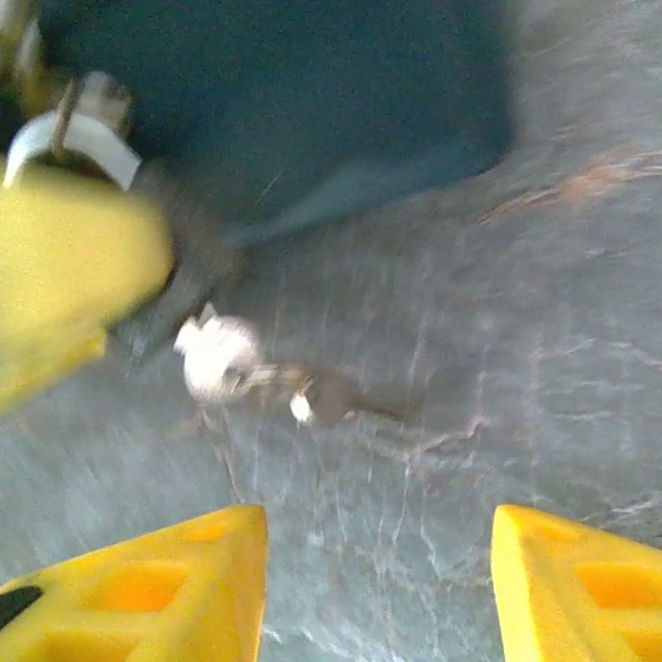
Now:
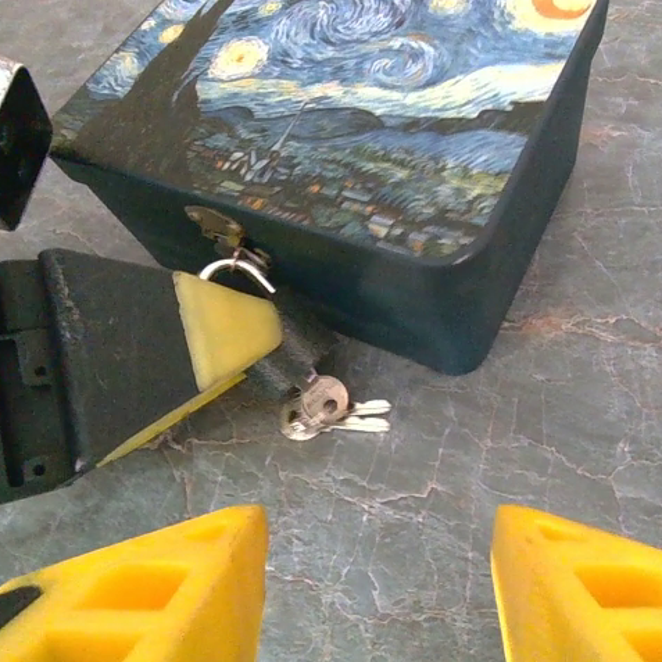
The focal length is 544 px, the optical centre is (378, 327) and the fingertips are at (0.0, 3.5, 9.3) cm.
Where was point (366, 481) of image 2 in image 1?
[402, 429]
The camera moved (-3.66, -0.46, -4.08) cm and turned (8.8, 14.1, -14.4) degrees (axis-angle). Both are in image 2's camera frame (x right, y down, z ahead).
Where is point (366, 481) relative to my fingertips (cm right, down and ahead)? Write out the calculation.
Same point in image 1: (402, 429)
Lens distortion: small
Corrected for the turn = (402, 429) rotated by (-8.8, -14.1, 14.4) degrees = (227, 508)
Shift in x = 227 - 366 = -139 px
Pixels from centre = 227 - 378 = -151 px
Depth = (focal length × move right - pixels from centre × move ahead) / shift = (544 × (-3.66) - (-151) × (-4.08)) / (-139) = (-1991.04 - 616.08) / (-139) = -2607.12 / (-139) = 18.8 cm
Right of the camera = (x - centre x) × depth / focal length = (366 - 378) × 18.8 / 544 = -0.4 cm
Down from the camera = (y - centre y) × depth / focal length = (481 - 327) × 18.8 / 544 = 5.3 cm
Offset = (right, down, depth) - fingertips = (-0.4, 5.3, 18.8) - (0.0, 3.5, 9.3) = (-0.4, 1.8, 9.5) cm
If I closed now, would that point be between the fingertips? no
